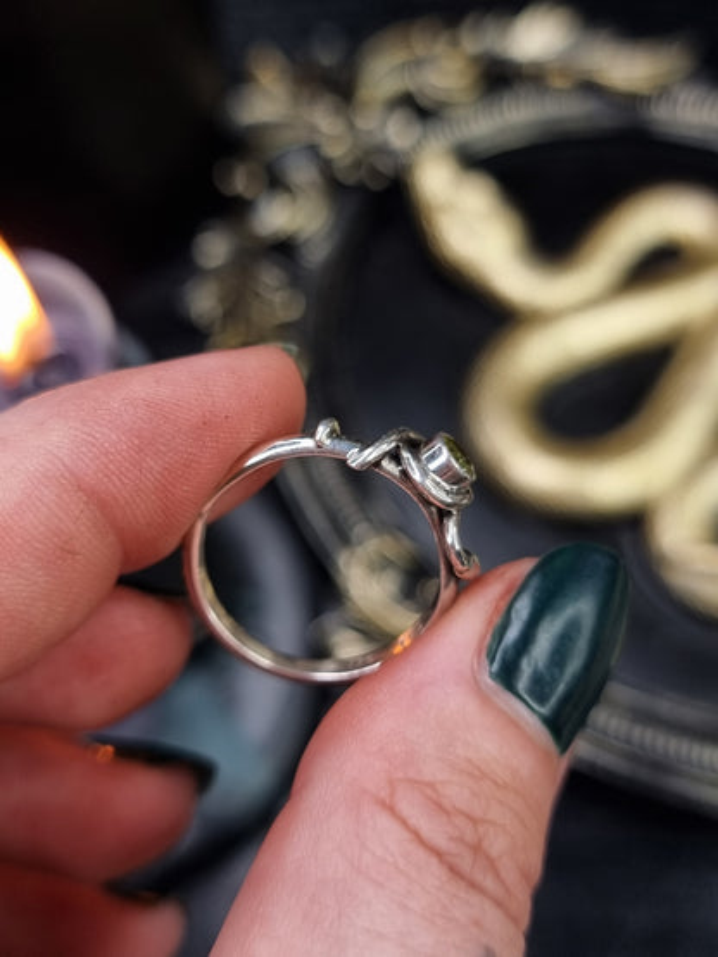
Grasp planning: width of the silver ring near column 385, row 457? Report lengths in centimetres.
2.2 centimetres
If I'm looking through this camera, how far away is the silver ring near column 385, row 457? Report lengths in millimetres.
118 millimetres
